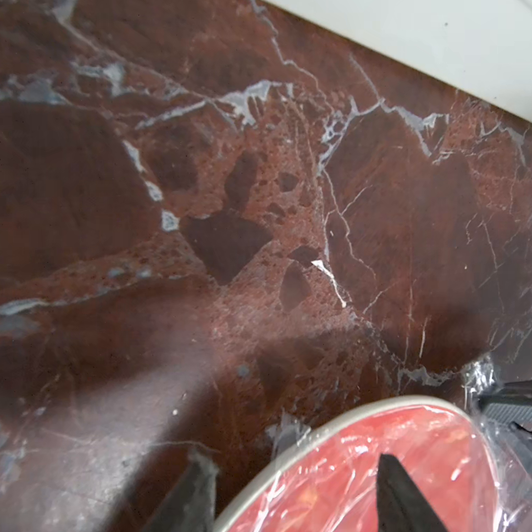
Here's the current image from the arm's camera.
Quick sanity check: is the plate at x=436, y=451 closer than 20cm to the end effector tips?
Yes.

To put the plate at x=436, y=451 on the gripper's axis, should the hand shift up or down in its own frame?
Down.

